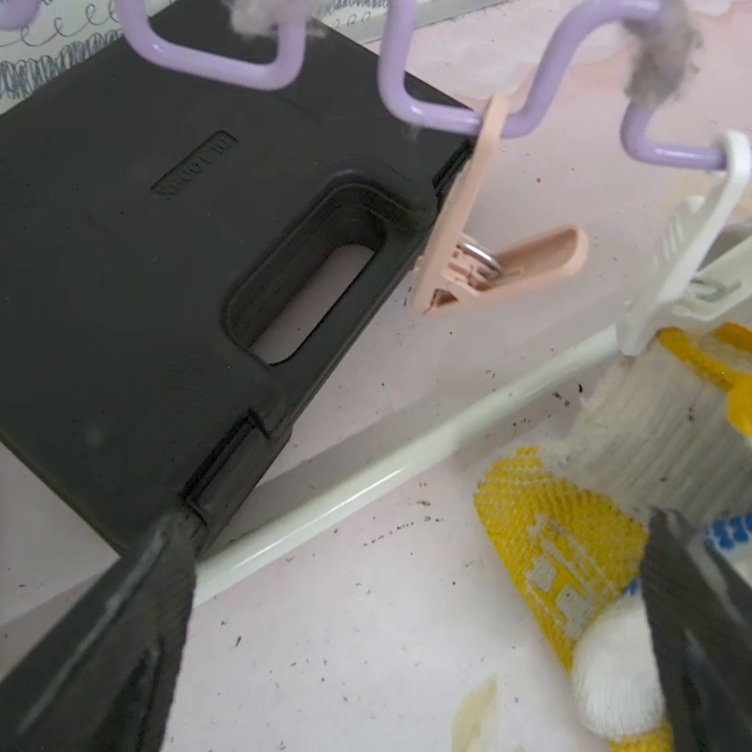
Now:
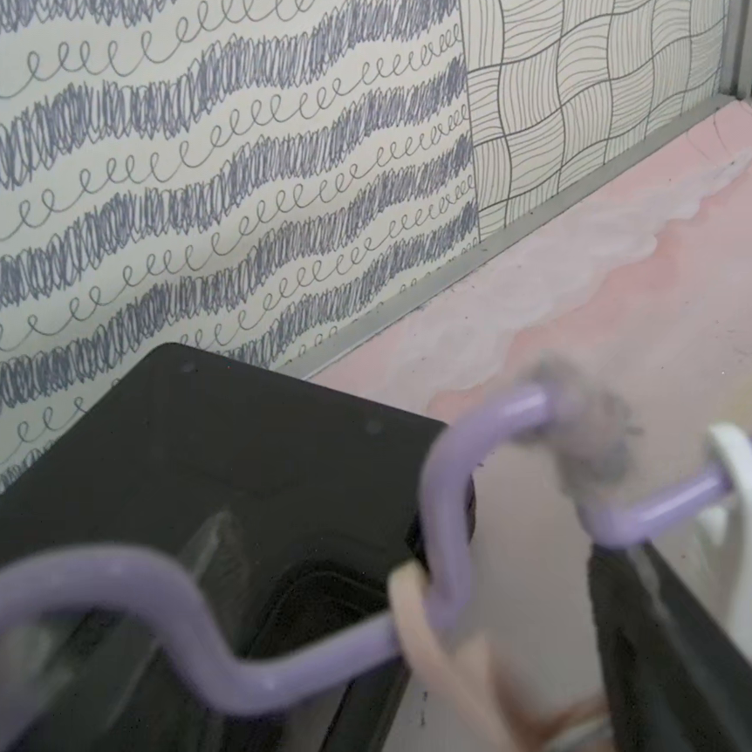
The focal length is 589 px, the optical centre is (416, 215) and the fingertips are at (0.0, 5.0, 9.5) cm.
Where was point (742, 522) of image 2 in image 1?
[722, 192]
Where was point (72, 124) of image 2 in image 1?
out of view
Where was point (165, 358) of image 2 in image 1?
out of view
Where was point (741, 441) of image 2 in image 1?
[743, 141]
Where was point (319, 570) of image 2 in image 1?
[362, 183]
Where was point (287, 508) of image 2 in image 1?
[340, 134]
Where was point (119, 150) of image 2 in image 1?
out of view
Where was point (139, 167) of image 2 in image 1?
out of view
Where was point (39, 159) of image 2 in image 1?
out of view
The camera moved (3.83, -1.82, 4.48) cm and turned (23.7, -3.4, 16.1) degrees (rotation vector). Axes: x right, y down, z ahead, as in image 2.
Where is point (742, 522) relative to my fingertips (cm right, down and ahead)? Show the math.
Match in image 1: (722, 192)
Lens distortion: small, but non-square pixels can throw off triangulation
Estimated depth ≈ 8.1 cm
Right of the camera ≈ 4.5 cm
Down from the camera ≈ 4.0 cm
From the fingertips = (right, down, depth) - fingertips = (4.5, 4.0, 8.1) - (0.0, 5.0, 9.5) = (4.5, -1.0, -1.4) cm
Between the fingers? maybe
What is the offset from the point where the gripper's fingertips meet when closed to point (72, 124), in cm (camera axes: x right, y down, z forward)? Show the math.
Match in image 1: out of view, so can't triangulate
Estimated depth ≈ 28.5 cm
Right of the camera ≈ -16.7 cm
Down from the camera ≈ -4.1 cm
From the fingertips = (right, down, depth) - fingertips = (-16.7, -4.1, 28.5) - (0.0, 5.0, 9.5) = (-16.7, -9.1, 19.0) cm
Between the fingers? no
